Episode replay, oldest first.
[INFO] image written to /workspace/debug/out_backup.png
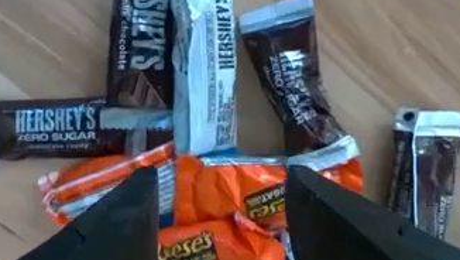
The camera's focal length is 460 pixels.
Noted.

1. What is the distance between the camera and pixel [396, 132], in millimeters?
215
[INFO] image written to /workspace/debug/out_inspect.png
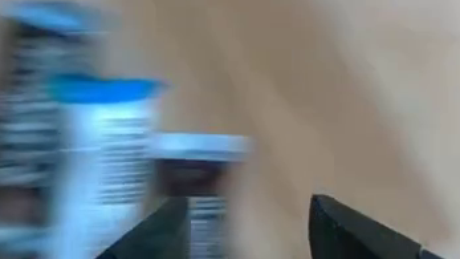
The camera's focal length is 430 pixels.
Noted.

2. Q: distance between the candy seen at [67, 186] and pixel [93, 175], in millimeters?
10
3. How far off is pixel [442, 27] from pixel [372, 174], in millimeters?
61
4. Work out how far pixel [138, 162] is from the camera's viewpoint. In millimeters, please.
150
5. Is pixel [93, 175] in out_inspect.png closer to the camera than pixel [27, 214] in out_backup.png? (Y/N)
Y
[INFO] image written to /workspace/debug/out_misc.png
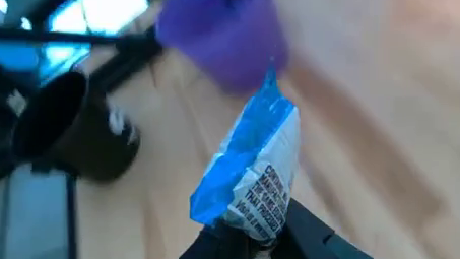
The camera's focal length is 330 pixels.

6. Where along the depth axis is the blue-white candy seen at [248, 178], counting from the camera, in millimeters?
64
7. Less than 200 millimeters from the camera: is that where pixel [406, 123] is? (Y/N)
N
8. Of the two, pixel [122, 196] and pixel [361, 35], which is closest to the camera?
pixel [361, 35]
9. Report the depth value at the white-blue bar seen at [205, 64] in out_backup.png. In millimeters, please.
187
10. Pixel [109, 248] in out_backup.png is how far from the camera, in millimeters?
66
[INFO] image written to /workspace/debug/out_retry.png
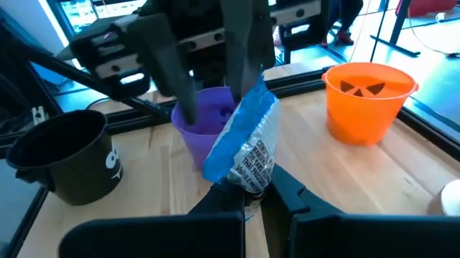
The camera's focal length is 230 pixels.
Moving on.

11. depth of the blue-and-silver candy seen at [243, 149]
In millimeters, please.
63
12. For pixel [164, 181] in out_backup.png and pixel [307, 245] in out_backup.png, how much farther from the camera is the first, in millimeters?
99
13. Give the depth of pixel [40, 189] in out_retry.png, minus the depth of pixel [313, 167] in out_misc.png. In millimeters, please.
101
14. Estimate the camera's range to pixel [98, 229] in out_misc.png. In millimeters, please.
450
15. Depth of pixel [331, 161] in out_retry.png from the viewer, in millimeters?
429
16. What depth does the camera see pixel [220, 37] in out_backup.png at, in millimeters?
188
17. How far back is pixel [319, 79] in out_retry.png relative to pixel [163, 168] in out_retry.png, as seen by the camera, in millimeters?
195
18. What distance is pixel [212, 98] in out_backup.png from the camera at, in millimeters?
190
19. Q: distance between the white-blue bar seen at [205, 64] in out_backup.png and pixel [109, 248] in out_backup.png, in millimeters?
129
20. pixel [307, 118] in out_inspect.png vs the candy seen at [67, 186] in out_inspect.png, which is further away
pixel [307, 118] in out_inspect.png
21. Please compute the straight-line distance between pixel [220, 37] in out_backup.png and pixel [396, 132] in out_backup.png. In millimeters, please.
92
